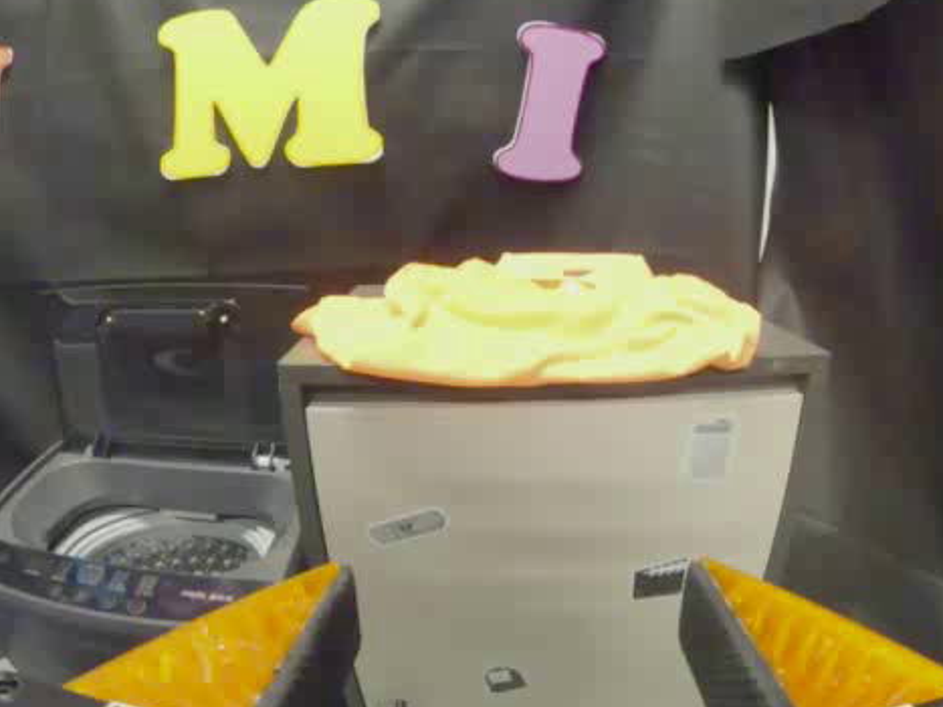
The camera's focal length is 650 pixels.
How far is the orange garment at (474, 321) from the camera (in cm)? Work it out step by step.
True size ≈ 32.9 cm
Edges: (293, 328), (755, 311)
Apparent size = √((755 − 293)² + (328 − 311)²) = 462 px
Distance = focal length × true size ÷ apparent size = 650 × 32.9 ÷ 462 = 46.3 cm
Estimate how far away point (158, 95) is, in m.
0.851
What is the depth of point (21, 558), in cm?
45.5
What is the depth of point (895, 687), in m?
0.079
